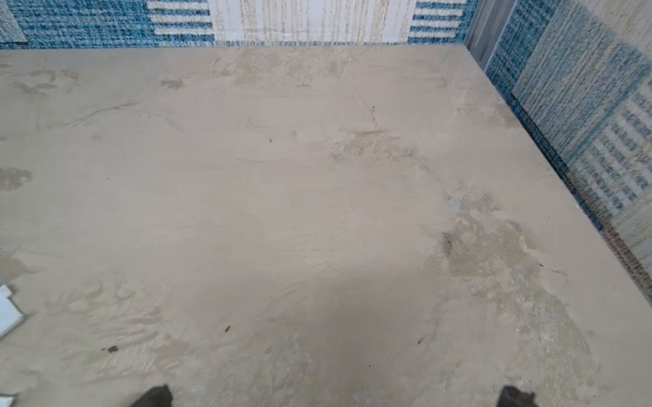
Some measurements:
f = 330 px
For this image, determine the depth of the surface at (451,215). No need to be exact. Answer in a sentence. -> I'd say 281 mm.
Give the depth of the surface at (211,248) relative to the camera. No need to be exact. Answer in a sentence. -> It's 246 mm away.
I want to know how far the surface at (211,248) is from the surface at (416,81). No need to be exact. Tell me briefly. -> approx 298 mm
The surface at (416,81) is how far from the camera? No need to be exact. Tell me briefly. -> Roughly 400 mm.
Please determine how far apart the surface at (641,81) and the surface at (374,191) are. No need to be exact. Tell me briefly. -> 238 mm or so.
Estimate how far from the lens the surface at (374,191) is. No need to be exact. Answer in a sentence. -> I'd estimate 292 mm.
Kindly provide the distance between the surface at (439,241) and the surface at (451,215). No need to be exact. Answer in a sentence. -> The distance is about 30 mm.
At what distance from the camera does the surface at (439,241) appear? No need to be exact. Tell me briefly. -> Approximately 265 mm.
